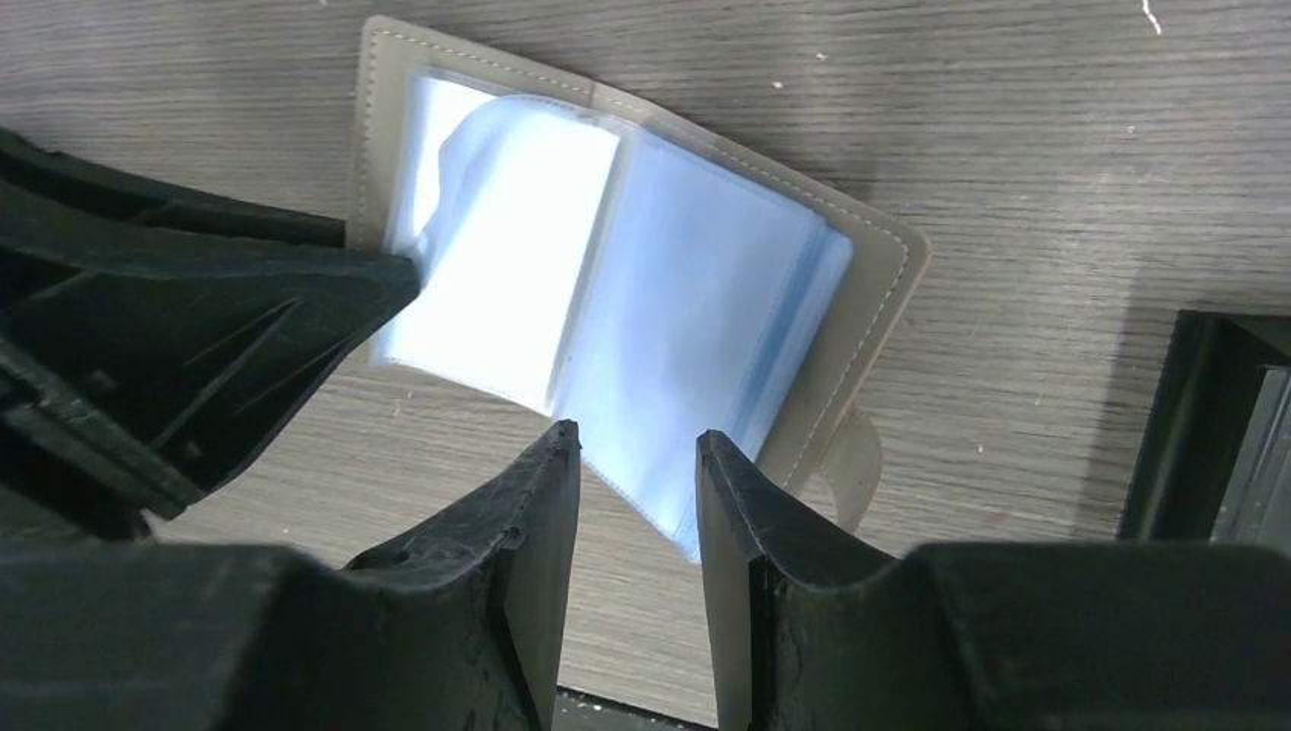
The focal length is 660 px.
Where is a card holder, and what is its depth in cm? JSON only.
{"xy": [666, 296], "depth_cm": 17.0}
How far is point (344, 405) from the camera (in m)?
0.251
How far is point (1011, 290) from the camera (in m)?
0.164
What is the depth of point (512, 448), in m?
0.233
